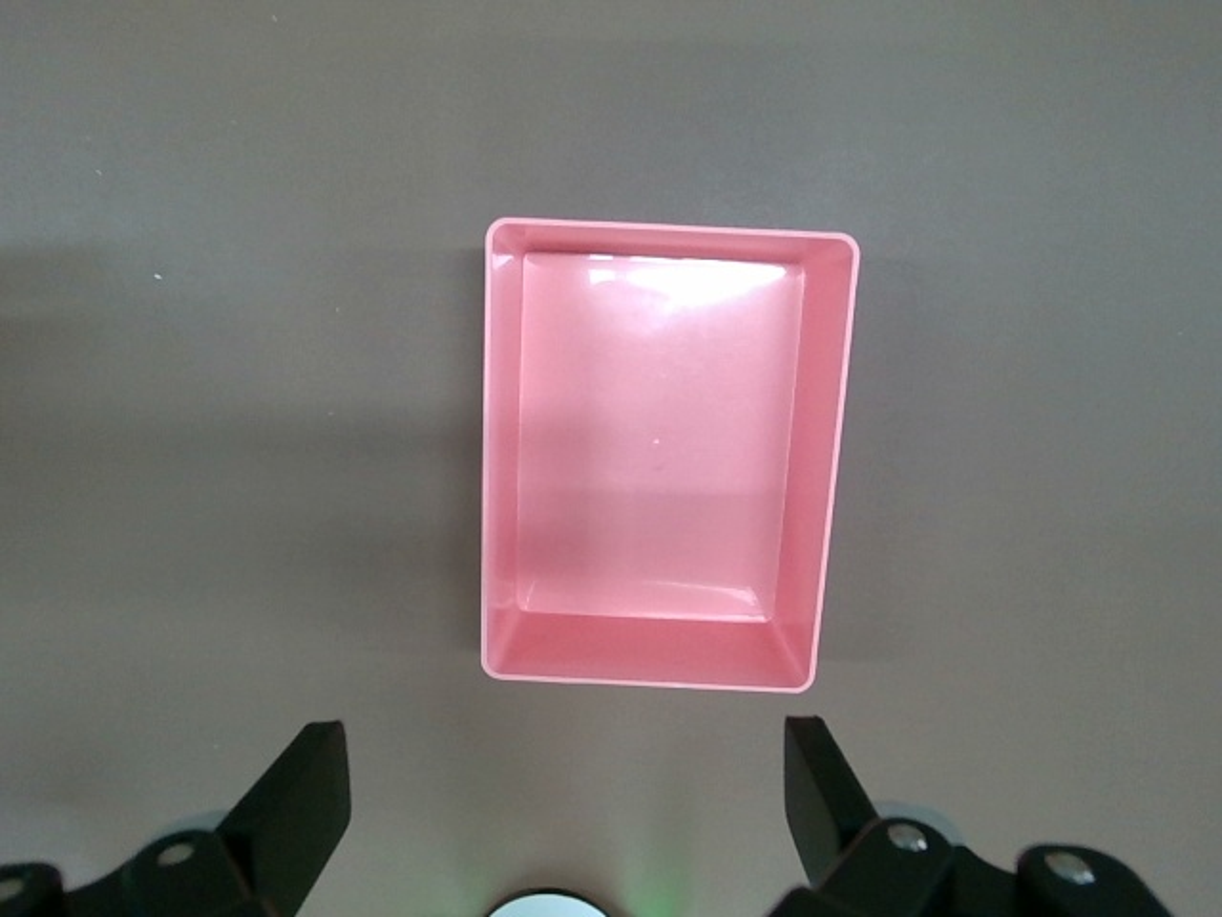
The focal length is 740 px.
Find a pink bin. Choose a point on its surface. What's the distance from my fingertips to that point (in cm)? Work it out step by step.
Where the fingertips would meet: at (566, 730), depth ≈ 16.4 cm
Pink bin: at (669, 362), depth ≈ 58.6 cm
Forward = object depth - fingertip depth = 58.6 - 16.4 = 42.2 cm
Right of the fingertips ≈ 5.3 cm
Down from the fingertips ≈ -13.8 cm
Total distance = sqrt(forward^2 + right^2 + down^2) = sqrt(42.2^2 + 5.3^2 + (-13.8)^2) = 44.7 cm
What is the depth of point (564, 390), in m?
0.593
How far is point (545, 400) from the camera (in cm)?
59.5
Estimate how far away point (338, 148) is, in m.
0.558
